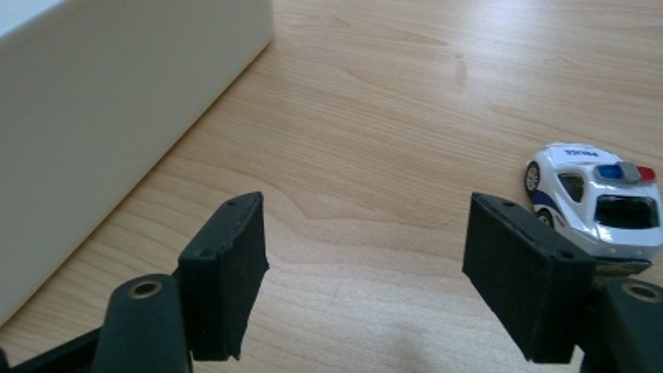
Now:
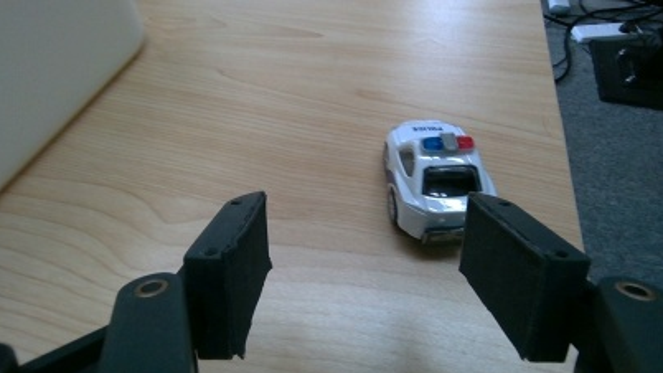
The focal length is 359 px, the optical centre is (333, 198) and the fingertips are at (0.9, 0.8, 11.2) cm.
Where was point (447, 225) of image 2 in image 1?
[616, 256]
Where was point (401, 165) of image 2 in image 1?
[563, 189]
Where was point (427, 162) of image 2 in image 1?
[601, 190]
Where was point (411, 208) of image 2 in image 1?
[579, 234]
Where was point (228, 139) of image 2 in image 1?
[363, 140]
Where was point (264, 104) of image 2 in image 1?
[396, 109]
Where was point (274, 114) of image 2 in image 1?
[407, 120]
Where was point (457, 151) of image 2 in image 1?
[637, 182]
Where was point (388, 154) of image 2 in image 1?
[539, 174]
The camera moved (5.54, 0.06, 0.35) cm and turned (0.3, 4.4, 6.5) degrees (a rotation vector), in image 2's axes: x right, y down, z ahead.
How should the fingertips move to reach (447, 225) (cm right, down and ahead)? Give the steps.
Same point in image 1: (616, 256)
Lens distortion: small
Corrected for the turn = (616, 256) rotated by (-0.3, -4.4, -6.5) degrees = (578, 226)
Disparity in x = 578 - 447 = 131 px
Pixels from centre = 578 - 333 = 245 px
Depth = (focal length · move right - pixels from centre · move ahead) / disparity = (359 · 5.54 - 245 · 0.35) / 131 = (1988.86 - 85.75) / 131 = 1903.11 / 131 = 14.5 cm
Right of the camera = (x - centre x) · depth / focal length = (447 - 333) · 14.5 / 359 = 4.6 cm
Down from the camera = (y - centre y) · depth / focal length = (225 - 198) · 14.5 / 359 = 1.1 cm
From the fingertips = (right, down, depth) - fingertips = (4.6, 1.1, 14.5) - (0.9, 0.8, 11.2) = (3.7, 0.3, 3.3) cm
Between the fingers? no
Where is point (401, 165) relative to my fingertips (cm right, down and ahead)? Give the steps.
Same point in image 1: (563, 189)
Lens distortion: small
Corrected for the turn = (563, 189) rotated by (-0.3, -4.4, -6.5) degrees = (524, 168)
Disparity in x = 524 - 401 = 123 px
Pixels from centre = 524 - 333 = 191 px
Depth = (focal length · move right - pixels from centre · move ahead) / disparity = (359 · 5.54 - 191 · 0.35) / 123 = (1988.86 - 66.85) / 123 = 1922.01 / 123 = 15.6 cm
Right of the camera = (x - centre x) · depth / focal length = (401 - 333) · 15.6 / 359 = 3.0 cm
Down from the camera = (y - centre y) · depth / focal length = (165 - 198) · 15.6 / 359 = -1.4 cm
From the fingertips = (right, down, depth) - fingertips = (3.0, -1.4, 15.6) - (0.9, 0.8, 11.2) = (2.1, -2.2, 4.4) cm
Between the fingers? no
